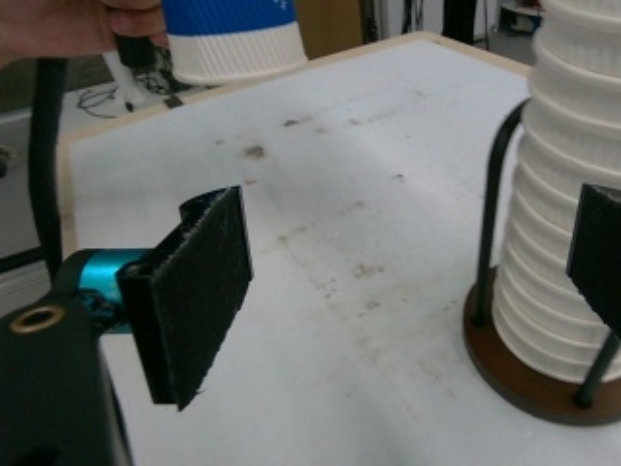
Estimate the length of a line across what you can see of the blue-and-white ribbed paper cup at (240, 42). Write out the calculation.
Real span ≈ 6.8 cm
Opposite edges: (171, 42), (301, 42)
Span in pixels = 301 - 171 = 130 px
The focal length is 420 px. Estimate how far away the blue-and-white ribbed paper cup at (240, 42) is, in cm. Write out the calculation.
Distance = focal length × real span / span in pixels = 420 × 6.8 / 130 = 22.0 cm
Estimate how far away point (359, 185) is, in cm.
36.9
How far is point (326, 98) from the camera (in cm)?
51.6
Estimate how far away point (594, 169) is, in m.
0.135
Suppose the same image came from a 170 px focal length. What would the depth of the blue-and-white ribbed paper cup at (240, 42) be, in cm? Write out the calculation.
Distance = focal length × real span / span in pixels = 170 × 6.8 / 130 = 8.9 cm
